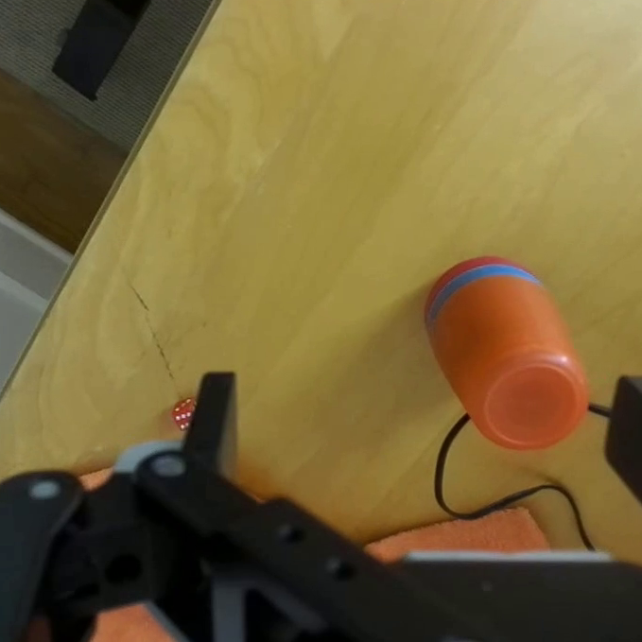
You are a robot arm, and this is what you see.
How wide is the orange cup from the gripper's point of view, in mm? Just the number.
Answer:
64
